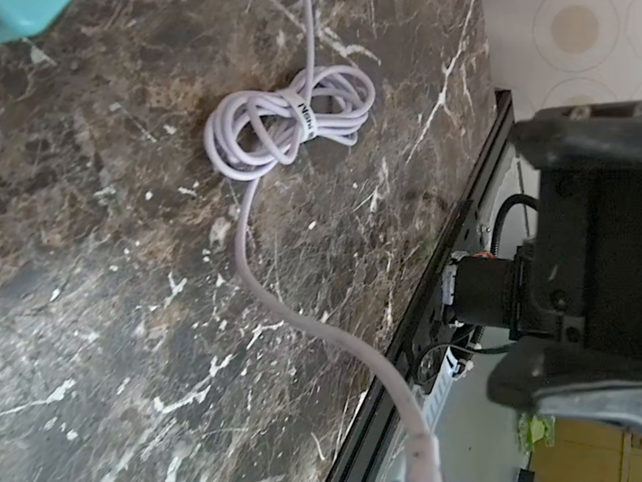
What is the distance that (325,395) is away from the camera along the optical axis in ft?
1.226

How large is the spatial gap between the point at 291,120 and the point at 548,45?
1.605 feet

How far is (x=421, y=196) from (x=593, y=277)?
0.301 metres

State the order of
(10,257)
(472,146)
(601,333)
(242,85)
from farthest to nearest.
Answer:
(472,146), (242,85), (10,257), (601,333)

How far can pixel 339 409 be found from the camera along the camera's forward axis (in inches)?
15.22

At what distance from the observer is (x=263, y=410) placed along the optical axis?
321 mm

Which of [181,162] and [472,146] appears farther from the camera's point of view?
[472,146]

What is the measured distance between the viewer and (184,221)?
26.6cm

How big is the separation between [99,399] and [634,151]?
21.4 centimetres

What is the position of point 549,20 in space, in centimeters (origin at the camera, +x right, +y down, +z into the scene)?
(28.8, -25.9, 63.1)

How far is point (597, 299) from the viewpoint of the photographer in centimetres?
18.7

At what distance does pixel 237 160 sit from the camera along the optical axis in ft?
0.929

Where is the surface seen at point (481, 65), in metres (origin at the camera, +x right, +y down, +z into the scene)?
(0.189, -0.193, 0.605)

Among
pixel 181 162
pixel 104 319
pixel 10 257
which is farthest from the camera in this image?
pixel 181 162

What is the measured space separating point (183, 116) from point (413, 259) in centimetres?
26.7

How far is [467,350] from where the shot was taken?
565mm

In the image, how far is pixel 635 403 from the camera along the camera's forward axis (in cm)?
13.8

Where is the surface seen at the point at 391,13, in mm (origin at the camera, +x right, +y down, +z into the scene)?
(57, -167, 414)

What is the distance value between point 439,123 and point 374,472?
0.292 metres

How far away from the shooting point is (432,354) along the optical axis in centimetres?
49.7

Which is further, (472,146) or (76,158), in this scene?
(472,146)

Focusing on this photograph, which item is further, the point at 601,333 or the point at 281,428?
the point at 281,428

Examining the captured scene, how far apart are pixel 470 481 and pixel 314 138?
46.4 cm
